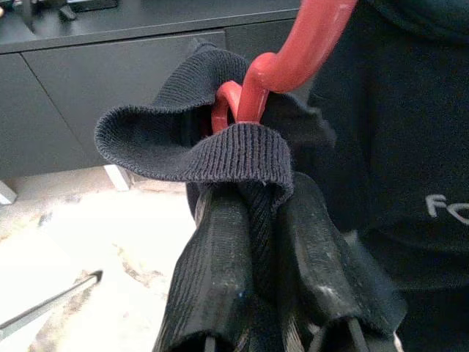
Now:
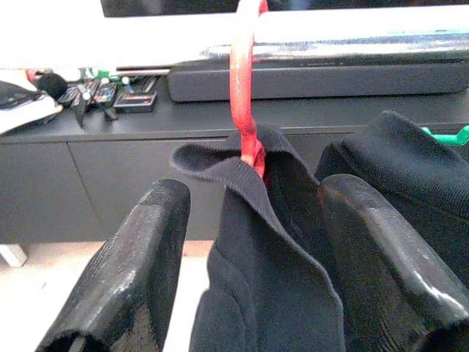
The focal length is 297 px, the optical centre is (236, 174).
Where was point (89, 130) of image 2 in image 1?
[43, 34]
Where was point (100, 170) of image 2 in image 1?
[70, 84]
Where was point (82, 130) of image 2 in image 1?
[34, 35]
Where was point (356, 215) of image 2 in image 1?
on the gripper
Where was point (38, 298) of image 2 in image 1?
[39, 230]
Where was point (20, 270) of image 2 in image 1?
[13, 208]
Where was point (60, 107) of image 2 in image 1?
[0, 10]
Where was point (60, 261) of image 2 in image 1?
[52, 193]
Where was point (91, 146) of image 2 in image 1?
[51, 54]
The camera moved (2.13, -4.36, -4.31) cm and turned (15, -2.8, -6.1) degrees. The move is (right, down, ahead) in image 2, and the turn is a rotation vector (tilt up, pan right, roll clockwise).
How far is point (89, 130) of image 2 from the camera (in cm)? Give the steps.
Same point in image 1: (43, 34)
Lens distortion: small
With the camera's turn undone = (43, 34) rotated by (-15, 2.8, 6.1) degrees = (89, 106)
Parallax in y = 106 - 130 = -24 px
Pixels from centre = 106 - 174 = -68 px
Depth = (focal length · move down - pixels from centre · move ahead) / parallax = (297 · (-4.36) - (-68) · (-4.31)) / (-24) = (-1294.92 - 293.08) / (-24) = -1588 / (-24) = 66.2 cm
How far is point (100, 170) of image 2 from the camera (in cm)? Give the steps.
Same point in image 1: (70, 84)
Lens distortion: small
With the camera's turn undone = (70, 84) rotated by (-15, 2.8, 6.1) degrees = (102, 150)
Parallax in y = 150 - 170 = -20 px
Pixels from centre = 150 - 174 = -24 px
Depth = (focal length · move down - pixels from centre · move ahead) / parallax = (297 · (-4.36) - (-24) · (-4.31)) / (-20) = (-1294.92 - 103.44) / (-20) = -1398.36 / (-20) = 69.9 cm
